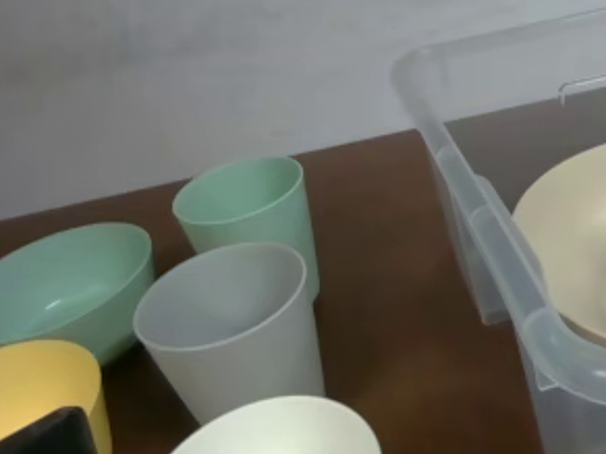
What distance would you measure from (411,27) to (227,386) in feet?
1.30

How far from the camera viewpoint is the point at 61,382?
0.37m

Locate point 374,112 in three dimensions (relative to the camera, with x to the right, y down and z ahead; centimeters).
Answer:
(6.7, -10.6, 62.1)

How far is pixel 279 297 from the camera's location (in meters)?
0.34

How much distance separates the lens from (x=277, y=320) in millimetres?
290

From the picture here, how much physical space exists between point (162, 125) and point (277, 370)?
14.81 inches

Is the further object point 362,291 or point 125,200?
point 125,200

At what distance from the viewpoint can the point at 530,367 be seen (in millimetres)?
165

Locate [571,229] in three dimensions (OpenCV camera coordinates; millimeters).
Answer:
(151, 2, 360)

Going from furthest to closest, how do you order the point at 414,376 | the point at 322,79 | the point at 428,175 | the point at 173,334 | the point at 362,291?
the point at 322,79 > the point at 428,175 > the point at 362,291 > the point at 414,376 > the point at 173,334

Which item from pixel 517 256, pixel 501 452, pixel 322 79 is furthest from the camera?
pixel 322 79

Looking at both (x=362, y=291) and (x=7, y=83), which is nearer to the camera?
(x=362, y=291)

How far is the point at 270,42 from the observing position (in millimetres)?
592

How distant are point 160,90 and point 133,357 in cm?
26.7

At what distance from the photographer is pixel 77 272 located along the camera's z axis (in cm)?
49.5

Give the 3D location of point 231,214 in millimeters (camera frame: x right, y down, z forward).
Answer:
(-42, -8, 435)

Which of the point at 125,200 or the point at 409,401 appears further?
the point at 125,200

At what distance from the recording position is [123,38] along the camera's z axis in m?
0.59

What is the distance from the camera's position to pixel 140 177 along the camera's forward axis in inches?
25.75

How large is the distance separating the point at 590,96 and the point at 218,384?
266 millimetres

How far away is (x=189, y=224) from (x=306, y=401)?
165 millimetres

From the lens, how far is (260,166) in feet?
1.40

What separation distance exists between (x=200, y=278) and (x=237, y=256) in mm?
20
